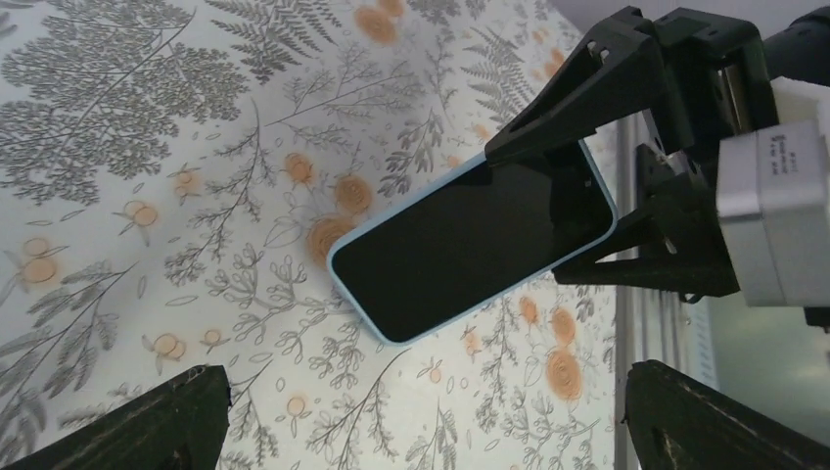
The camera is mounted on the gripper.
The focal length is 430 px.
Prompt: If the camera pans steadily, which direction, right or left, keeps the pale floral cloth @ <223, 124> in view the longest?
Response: left

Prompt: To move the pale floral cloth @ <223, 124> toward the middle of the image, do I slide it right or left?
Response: right

